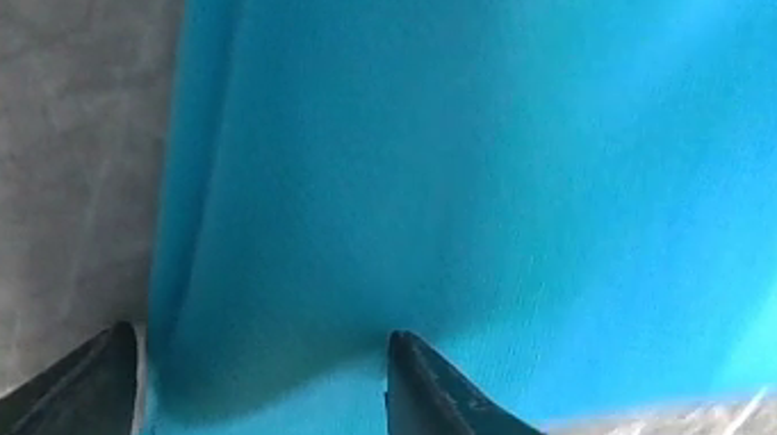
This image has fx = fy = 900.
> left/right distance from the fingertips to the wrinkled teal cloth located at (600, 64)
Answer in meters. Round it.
For the wrinkled teal cloth located at (600, 64): 0.05 m right.
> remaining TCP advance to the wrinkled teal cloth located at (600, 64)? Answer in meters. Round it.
0.03 m or so.
